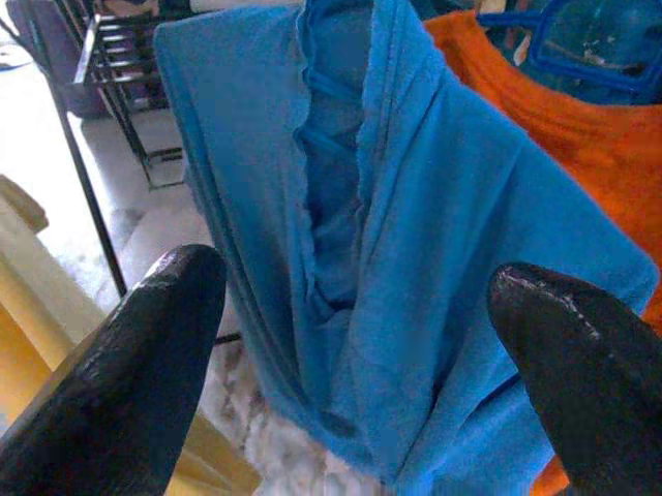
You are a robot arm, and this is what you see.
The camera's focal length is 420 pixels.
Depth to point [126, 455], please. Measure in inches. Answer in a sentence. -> The camera is separated from point [126, 455] by 2.3 inches.
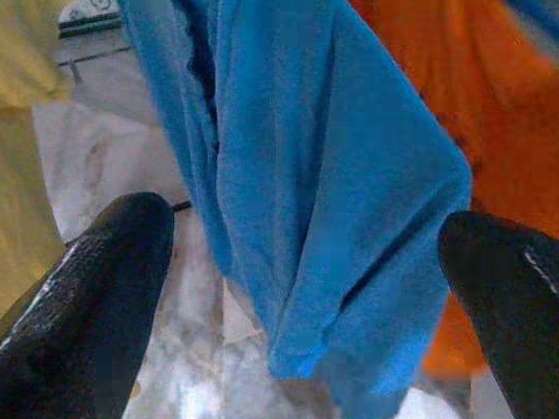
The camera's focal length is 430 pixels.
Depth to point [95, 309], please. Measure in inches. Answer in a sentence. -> The camera is separated from point [95, 309] by 2.5 inches.
